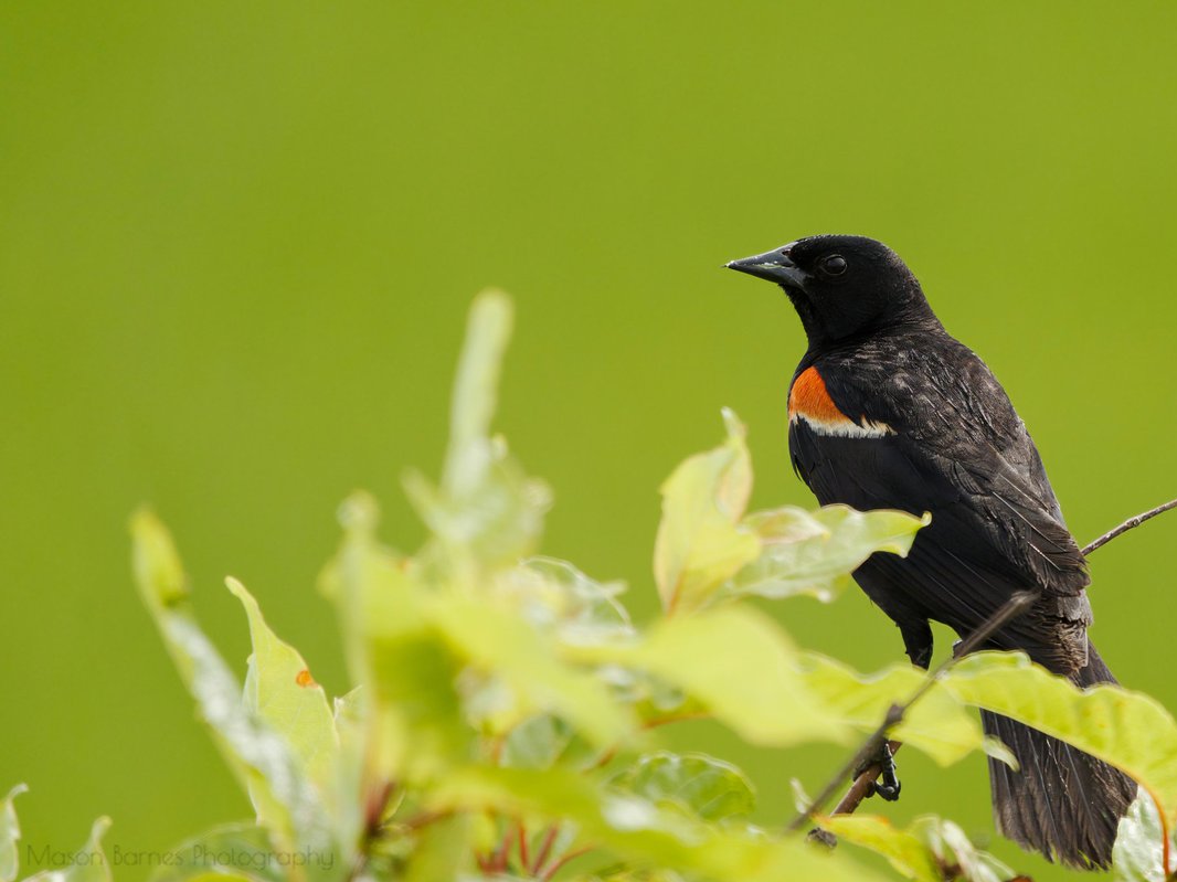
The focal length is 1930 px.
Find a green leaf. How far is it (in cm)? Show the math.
Pixel: (478, 464)
Edge pixels: (470, 577), (486, 291)
Span in pixels = sqrt((486 - 470)^2 + (577 - 291)^2) = 286 px
True span: about 7.5 cm
Depth = focal length * true span / span in pixels = 1930 * 7.5 / 286 = 50.6 cm
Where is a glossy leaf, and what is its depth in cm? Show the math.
Pixel: (226, 699)
Edge pixels: (131, 524), (314, 848)
Span in pixels = sqrt((314 - 131)^2 + (848 - 524)^2) = 372 px
True span: about 10.1 cm
Depth = focal length * true span / span in pixels = 1930 * 10.1 / 372 = 52.4 cm
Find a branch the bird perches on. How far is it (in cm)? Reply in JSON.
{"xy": [894, 714], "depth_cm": 56.8}
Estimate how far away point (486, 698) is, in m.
0.506
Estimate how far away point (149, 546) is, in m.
0.506
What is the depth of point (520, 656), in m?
0.479
